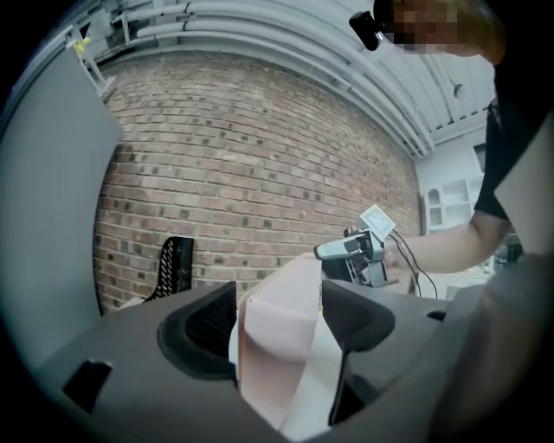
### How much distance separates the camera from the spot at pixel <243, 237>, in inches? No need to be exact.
That's 22 in.

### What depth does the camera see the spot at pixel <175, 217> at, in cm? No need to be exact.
46 cm from the camera.

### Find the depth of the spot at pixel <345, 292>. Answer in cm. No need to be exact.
Its depth is about 6 cm.

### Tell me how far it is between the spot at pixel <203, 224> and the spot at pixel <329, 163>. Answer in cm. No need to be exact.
Approximately 78 cm.

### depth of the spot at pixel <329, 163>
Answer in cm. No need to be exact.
77 cm, roughly.

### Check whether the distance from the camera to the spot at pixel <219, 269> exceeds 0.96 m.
No.

